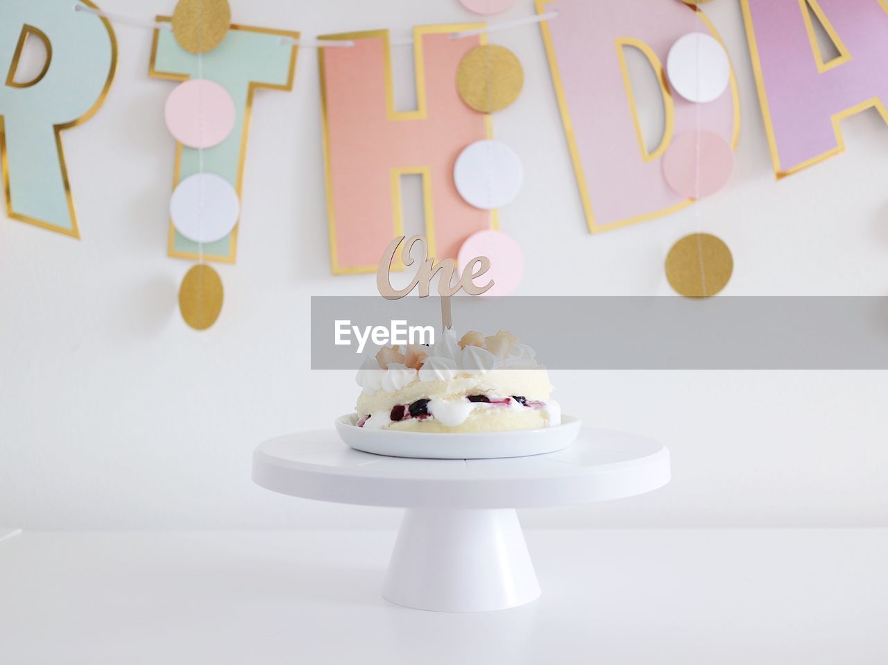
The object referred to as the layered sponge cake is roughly 13 cm long.
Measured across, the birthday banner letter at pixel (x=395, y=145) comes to 15 cm.
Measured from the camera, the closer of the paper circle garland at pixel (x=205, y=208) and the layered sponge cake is the layered sponge cake.
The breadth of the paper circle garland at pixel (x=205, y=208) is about 6 cm.
